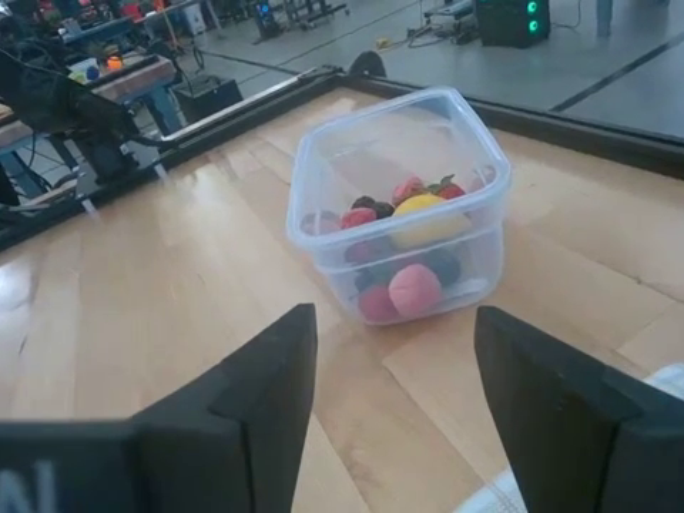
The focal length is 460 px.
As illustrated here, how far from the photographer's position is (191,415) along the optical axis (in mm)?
58

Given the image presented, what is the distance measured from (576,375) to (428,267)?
19.3 cm

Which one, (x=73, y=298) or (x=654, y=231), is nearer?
(x=654, y=231)

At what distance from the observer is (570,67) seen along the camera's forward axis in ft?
9.110

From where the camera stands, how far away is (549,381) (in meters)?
0.072

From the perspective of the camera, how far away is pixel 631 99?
2254mm

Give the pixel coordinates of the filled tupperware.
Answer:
[398, 207]

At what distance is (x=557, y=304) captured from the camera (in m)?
0.269

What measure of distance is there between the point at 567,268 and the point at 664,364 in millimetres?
84

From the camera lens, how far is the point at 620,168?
0.354m

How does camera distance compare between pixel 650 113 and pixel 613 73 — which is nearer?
pixel 650 113

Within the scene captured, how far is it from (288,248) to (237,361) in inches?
13.11

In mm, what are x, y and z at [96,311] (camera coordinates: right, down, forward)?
(-222, 50, 426)

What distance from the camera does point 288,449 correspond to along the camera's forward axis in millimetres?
74

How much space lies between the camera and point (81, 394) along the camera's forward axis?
338 mm

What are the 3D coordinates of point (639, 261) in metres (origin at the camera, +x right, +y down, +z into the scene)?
(0.181, 0.003, 0.275)

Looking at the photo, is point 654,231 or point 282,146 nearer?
point 654,231

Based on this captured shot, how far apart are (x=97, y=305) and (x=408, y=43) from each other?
4394mm
